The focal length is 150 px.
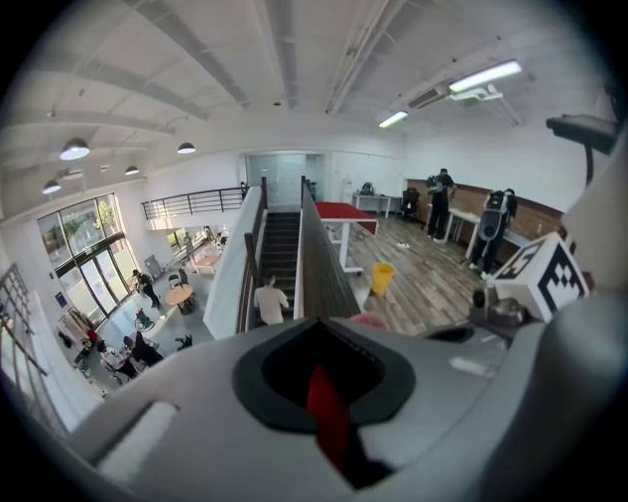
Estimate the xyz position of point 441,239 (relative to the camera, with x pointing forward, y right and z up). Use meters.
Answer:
(2.590, 2.706, 0.226)

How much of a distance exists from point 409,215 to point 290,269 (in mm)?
3934

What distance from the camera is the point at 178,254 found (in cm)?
584.6

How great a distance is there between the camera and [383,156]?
408.9 centimetres

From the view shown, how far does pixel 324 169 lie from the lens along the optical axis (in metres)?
4.910

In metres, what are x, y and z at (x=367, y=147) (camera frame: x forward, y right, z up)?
(3.973, 1.693, 3.262)

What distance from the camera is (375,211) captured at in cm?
469.4

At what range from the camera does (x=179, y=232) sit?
6090 mm

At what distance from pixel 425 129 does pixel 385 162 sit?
5.244 ft

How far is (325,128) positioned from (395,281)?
4591 mm

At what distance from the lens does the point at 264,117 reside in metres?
3.365

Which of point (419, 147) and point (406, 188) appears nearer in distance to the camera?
point (419, 147)

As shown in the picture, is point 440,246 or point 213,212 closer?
point 440,246

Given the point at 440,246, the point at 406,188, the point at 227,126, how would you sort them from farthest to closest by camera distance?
1. the point at 406,188
2. the point at 227,126
3. the point at 440,246

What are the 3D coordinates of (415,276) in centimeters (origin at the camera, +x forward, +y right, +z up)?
(157.9, 120.7, -30.8)

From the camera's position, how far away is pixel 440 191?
2.410 m

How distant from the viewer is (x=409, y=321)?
3.363 ft

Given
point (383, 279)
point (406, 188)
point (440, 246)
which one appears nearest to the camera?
point (383, 279)

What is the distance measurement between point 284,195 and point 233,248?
3570 mm

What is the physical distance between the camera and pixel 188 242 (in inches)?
203.72

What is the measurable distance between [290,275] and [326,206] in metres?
2.150

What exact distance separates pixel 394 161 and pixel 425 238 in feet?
10.205
